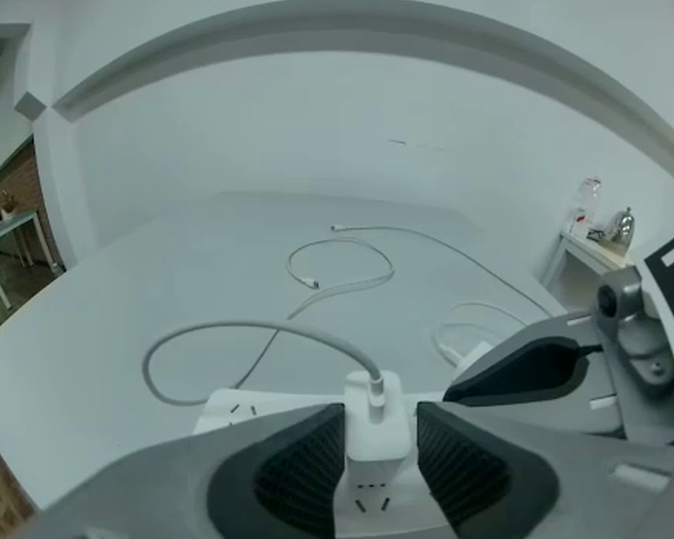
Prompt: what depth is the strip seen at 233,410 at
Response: The depth is 14.4 cm.

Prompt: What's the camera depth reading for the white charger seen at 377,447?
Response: Depth: 8.3 cm.

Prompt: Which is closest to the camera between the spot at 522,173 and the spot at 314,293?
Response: The spot at 314,293 is closest.

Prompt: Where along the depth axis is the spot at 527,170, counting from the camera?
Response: It's roughly 75.9 cm from the lens.

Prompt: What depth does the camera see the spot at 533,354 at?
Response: 10.7 cm from the camera.

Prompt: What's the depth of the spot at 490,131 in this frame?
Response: About 74.6 cm.

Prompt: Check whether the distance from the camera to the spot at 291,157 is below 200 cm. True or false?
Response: True

